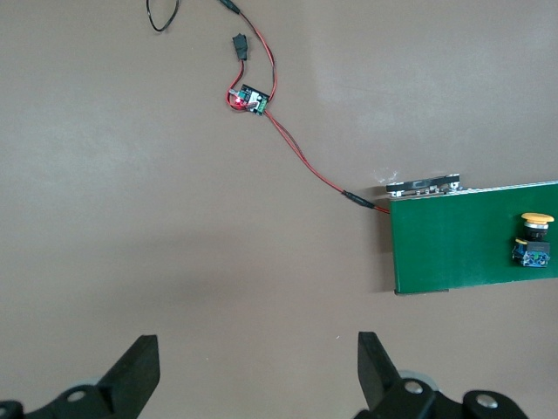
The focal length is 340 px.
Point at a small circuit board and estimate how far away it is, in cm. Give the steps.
Pixel: (253, 98)
Edges: (237, 93), (265, 106)
Size in pixels = √((265 - 237)² + (106 - 93)²) = 31 px
Actual size ≈ 5.0 cm
Depth = focal length × actual size / size in pixels = 340 × 5.0 / 31 = 54.8 cm
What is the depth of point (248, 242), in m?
0.599
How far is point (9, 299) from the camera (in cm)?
63.1
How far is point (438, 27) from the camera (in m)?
0.535
